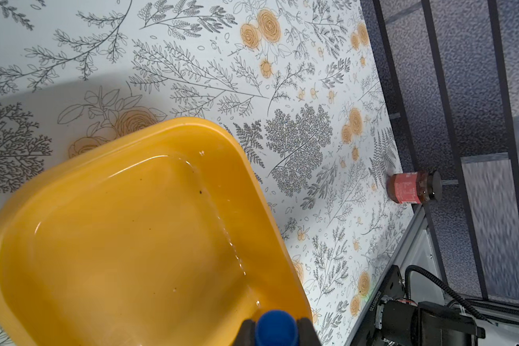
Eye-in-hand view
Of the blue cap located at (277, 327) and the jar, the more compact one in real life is the blue cap.
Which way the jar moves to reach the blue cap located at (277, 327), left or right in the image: left.
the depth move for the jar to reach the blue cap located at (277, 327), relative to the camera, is closer
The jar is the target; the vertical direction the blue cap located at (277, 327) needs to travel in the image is up.
